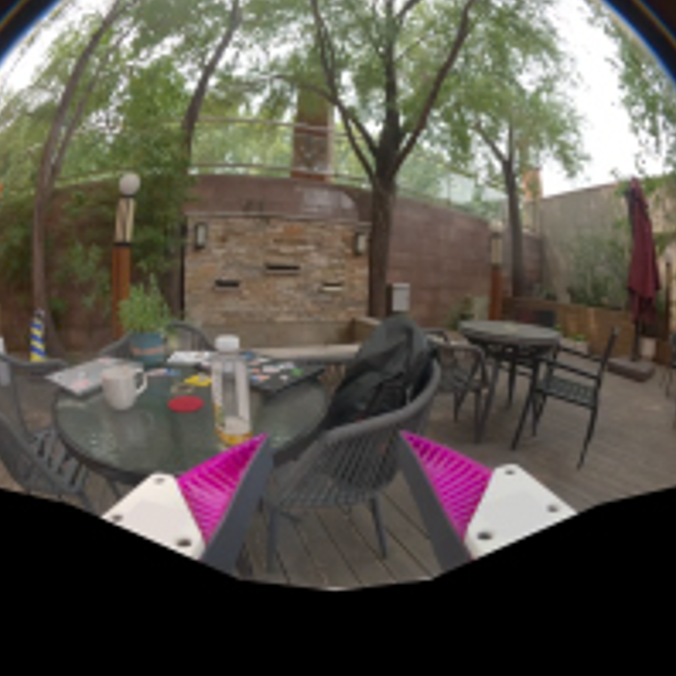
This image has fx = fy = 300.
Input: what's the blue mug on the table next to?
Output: the mug is actually white, and it's near a plastic bottle and a red round thing on the table.
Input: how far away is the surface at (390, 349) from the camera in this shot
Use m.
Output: 0.90
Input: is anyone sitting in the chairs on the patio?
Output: no, there's nobody sitting in any of them.
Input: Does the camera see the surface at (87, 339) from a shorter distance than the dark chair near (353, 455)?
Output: No.
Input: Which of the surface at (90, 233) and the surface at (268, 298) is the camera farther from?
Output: surface at (268, 298)
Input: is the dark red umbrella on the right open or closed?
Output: it's closed, with the fabric hanging down around the pole.
